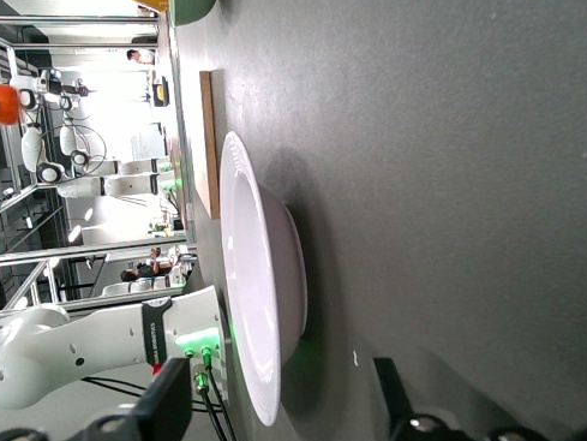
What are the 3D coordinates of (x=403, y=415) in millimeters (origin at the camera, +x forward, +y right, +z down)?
(117, 28, 49)

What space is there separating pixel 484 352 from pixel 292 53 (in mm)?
220

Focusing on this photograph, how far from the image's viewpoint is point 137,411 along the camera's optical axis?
0.122 m

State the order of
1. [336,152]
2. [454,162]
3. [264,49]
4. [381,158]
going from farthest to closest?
[264,49]
[336,152]
[381,158]
[454,162]

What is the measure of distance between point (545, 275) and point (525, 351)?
0.077 ft

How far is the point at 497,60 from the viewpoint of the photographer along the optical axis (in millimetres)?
123

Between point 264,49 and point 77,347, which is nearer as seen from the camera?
point 264,49

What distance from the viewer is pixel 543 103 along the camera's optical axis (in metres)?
0.110

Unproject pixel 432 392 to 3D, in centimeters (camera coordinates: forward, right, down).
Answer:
(17.3, 5.2, 6.5)

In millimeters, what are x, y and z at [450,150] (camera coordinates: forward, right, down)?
(147, 50, -22)

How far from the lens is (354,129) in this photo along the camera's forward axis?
21.7 cm

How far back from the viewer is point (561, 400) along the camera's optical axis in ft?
0.376

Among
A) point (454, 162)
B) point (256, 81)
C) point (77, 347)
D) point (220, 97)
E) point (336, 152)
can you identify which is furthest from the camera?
point (77, 347)

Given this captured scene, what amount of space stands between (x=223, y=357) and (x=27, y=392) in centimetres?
31.5

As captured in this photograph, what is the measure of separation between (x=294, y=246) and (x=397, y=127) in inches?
5.91

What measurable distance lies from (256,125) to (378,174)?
0.246 metres

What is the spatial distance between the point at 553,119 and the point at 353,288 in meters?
0.146

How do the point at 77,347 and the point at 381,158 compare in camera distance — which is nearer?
the point at 381,158

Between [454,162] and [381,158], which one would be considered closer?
[454,162]

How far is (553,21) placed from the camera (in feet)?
0.343

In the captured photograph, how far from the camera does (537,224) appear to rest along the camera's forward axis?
0.381 ft

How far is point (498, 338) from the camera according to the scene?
13.4cm

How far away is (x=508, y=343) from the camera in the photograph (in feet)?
0.428
